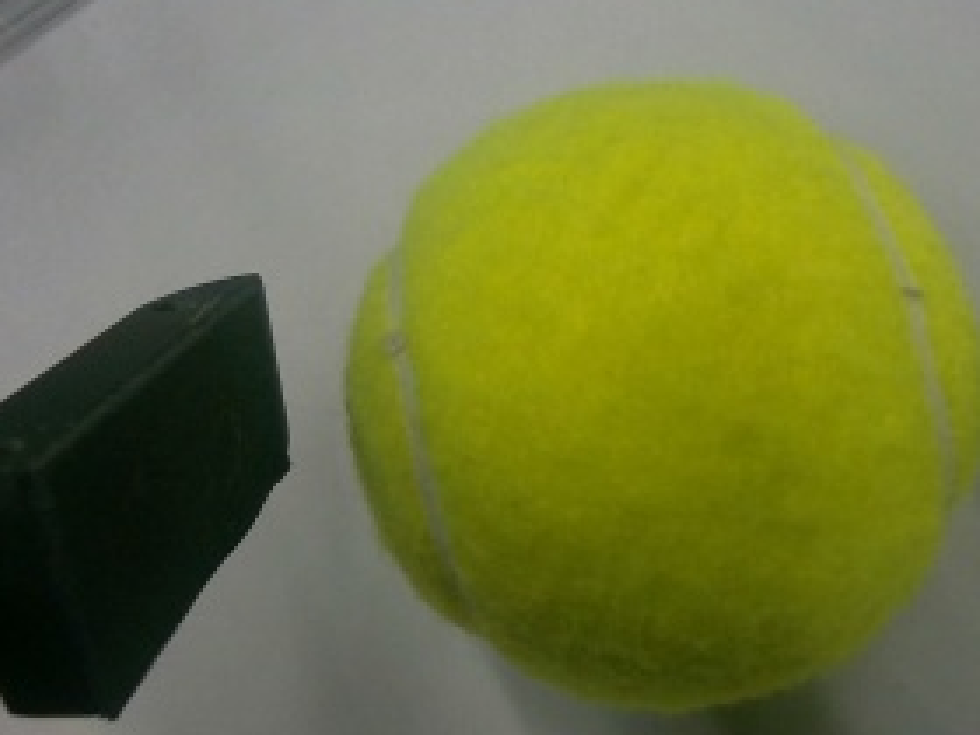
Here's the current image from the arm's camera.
Could you tell me whether the ball near 666,397 would fit into a gap 10 cm wide? True or false?
true
